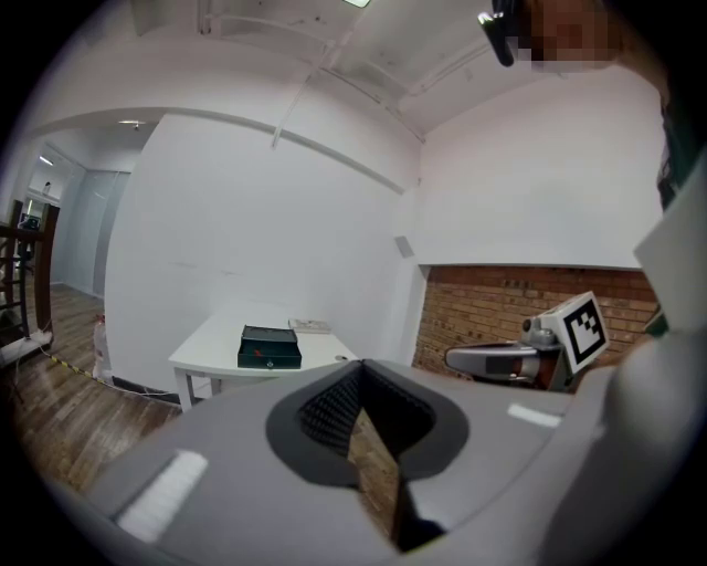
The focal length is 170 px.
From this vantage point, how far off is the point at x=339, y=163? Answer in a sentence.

Its depth is about 118.2 cm.

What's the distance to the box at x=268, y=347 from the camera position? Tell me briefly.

62.9 cm or so.

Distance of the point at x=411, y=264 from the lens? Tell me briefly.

Approximately 147.1 cm.

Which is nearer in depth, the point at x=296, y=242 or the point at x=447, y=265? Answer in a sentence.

That would be the point at x=296, y=242.

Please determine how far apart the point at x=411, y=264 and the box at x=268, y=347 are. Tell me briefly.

About 129.1 cm.

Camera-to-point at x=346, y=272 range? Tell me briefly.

Around 128.1 cm.

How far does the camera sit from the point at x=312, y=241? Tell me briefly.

Maybe 113.1 cm.

